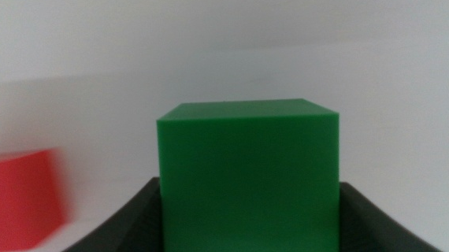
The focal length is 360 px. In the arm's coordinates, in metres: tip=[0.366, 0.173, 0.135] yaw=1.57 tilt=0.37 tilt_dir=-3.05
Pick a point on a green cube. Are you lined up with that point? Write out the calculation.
Green cube: pixel (247, 175)
Going straight down, the gripper lands at: (248, 205)
Offset right in the image ≈ 0.000 m
Offset up in the image ≈ 0.011 m
Image right, in the arm's axes = (cos(yaw), sin(yaw)) = (cos(1.57), sin(1.57)) = (0.001, 1.000)
Image up, in the arm's axes = (-sin(yaw), cos(yaw)) = (-1.000, 0.001)
Move = offset right * image right + offset up * image up = 0.000 * (0.001, 1.000) + 0.011 * (-1.000, 0.001) = (-0.011, 0.000) m
New position = tip + move = (0.366, 0.173) + (-0.011, 0.000) = (0.355, 0.173) m
Length of the move = sqrt((-0.011)^2 + 0.000^2) = 0.011 m
Lined up (within 0.02 m)? 0.011 < 0.02, so yes
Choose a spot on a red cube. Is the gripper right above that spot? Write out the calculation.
Red cube: pixel (16, 200)
Going straight down, the gripper lands at: (248, 205)
Offset right in the image ≈ -0.122 m
Offset up in the image ≈ -0.016 m
Image right, in the arm's axes = (cos(yaw), sin(yaw)) = (cos(1.57), sin(1.57)) = (0.001, 1.000)
Image up, in the arm's axes = (-sin(yaw), cos(yaw)) = (-1.000, 0.001)
Move = offset right * image right + offset up * image up = -0.122 * (0.001, 1.000) + (-0.016) * (-1.000, 0.001) = (0.016, -0.122) m
New position = tip + move = (0.366, 0.173) + (0.016, -0.122) = (0.382, 0.051) m
Length of the move = sqrt(0.016^2 + (-0.122)^2) = 0.123 m
Lined up (within 0.02 m)? 0.123 >= 0.02, so no
